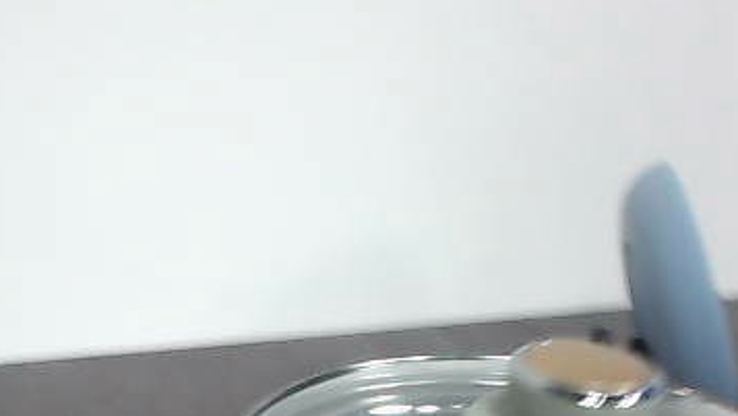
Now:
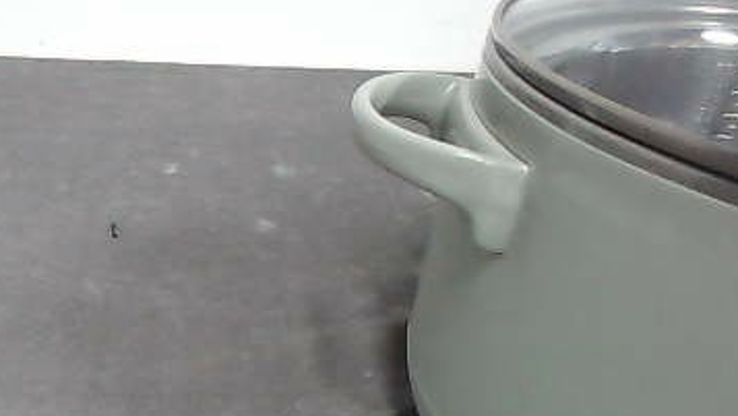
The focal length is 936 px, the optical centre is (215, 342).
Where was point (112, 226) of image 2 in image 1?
out of view
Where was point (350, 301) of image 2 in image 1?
out of view
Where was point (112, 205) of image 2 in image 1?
out of view
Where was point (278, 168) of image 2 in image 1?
out of view
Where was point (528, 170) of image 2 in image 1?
out of view
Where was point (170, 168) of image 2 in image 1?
out of view
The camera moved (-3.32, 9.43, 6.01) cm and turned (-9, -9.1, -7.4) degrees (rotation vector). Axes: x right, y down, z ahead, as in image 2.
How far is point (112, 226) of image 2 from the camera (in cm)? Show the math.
Same point in image 1: out of view, so can't triangulate
Estimated depth: about 47.6 cm
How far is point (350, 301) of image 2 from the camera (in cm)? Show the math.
Same point in image 1: out of view, so can't triangulate
Estimated depth: about 42.1 cm
